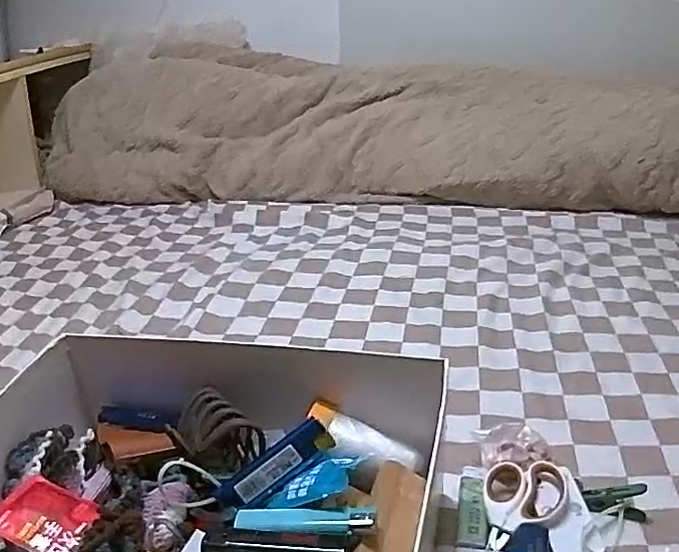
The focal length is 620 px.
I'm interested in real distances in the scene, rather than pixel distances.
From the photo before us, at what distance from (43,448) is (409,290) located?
18.49 inches

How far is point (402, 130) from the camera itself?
1.073m

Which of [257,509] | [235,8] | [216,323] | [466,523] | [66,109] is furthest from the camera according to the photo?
[235,8]

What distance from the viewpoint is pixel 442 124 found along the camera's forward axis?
106.3 centimetres

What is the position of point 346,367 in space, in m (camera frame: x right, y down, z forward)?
(0.005, 0.062, 0.414)

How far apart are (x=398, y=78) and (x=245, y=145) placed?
1.028 feet

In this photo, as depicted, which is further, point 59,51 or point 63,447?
point 59,51

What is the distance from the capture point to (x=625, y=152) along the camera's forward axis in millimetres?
923

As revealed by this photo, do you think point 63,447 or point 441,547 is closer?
point 441,547

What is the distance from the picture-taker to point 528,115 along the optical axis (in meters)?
1.023

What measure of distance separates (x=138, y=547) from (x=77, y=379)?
0.704 ft

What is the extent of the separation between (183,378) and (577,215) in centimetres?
74.9

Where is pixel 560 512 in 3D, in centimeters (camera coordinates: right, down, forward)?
(15.2, 15.9, 38.4)

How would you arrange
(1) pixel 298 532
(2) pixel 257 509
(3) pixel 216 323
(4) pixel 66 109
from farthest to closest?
(4) pixel 66 109, (3) pixel 216 323, (2) pixel 257 509, (1) pixel 298 532

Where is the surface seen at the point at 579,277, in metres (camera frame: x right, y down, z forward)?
(0.309, -0.006, 0.766)

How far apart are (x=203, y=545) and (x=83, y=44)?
131.5 centimetres

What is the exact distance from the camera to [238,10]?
4.307ft

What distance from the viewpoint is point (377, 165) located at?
1.063 meters

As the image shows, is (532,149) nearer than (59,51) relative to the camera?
Yes

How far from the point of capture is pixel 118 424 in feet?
1.510

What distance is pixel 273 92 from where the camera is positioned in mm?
1139

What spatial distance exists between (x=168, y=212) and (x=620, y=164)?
77.0 centimetres

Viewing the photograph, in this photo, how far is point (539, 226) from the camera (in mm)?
931
